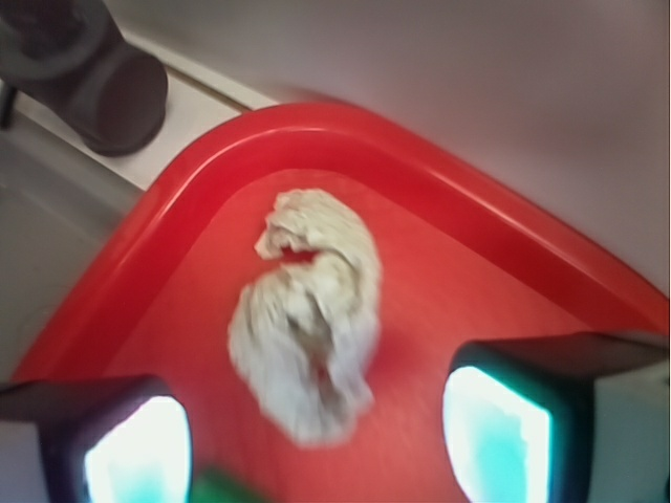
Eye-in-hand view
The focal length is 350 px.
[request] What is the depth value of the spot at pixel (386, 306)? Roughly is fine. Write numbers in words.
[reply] Twelve centimetres.
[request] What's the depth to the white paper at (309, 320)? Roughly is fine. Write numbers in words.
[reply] Ten centimetres.
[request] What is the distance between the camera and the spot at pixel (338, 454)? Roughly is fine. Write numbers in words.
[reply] Eleven centimetres.
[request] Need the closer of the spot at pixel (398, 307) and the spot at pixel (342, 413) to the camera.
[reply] The spot at pixel (342, 413).
